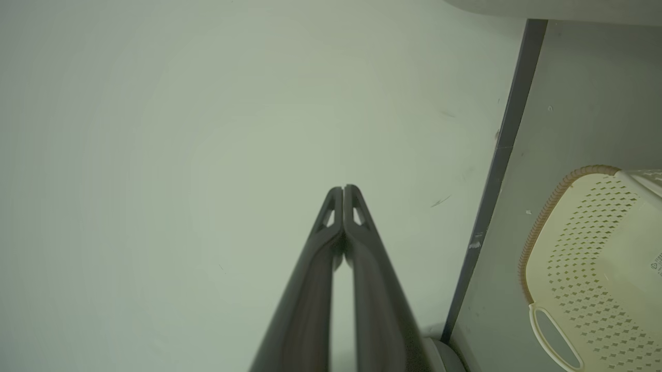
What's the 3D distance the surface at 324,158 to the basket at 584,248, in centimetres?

about 52 centimetres

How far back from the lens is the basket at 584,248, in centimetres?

about 43 centimetres

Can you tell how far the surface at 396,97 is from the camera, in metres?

about 0.54 metres

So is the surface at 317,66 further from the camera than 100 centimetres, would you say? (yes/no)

no

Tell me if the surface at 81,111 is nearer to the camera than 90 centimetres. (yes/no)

yes

